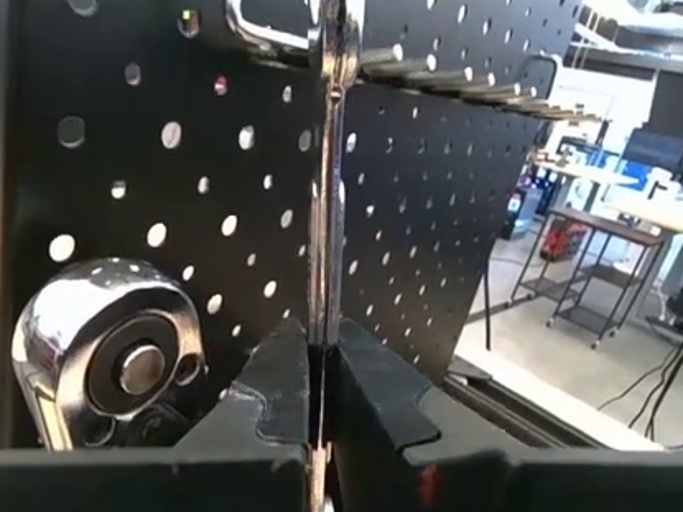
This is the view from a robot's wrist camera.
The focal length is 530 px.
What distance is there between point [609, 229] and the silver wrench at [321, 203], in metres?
3.845m

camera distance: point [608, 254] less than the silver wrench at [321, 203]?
No

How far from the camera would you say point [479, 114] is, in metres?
0.257m

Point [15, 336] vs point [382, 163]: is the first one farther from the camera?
No

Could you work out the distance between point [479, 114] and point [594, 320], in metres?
3.859m

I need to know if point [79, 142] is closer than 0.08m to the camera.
No

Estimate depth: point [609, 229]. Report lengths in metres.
3.554m

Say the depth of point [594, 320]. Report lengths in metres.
3.740m

